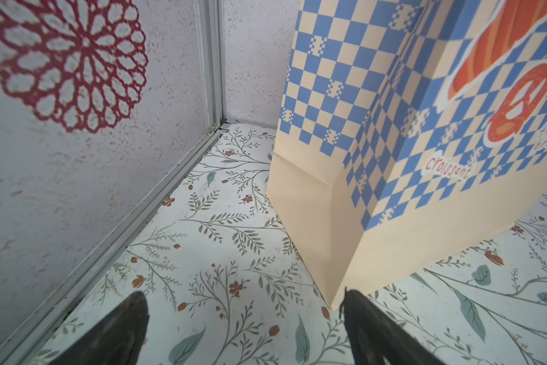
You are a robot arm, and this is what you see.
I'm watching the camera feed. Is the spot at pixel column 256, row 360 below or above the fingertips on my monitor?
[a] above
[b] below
[b]
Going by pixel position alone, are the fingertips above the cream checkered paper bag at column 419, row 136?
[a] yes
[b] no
[b]
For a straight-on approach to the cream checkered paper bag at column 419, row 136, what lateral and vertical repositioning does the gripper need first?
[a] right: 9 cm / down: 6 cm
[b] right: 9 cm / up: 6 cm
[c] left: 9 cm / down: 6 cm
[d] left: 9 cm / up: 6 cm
[b]
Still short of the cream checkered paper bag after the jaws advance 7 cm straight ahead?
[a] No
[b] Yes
[a]
